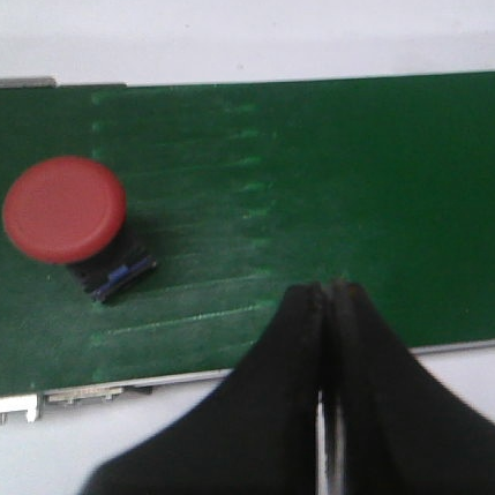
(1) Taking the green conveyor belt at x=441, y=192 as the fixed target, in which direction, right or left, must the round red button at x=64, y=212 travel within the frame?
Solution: right
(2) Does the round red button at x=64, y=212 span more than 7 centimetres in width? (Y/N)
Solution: N
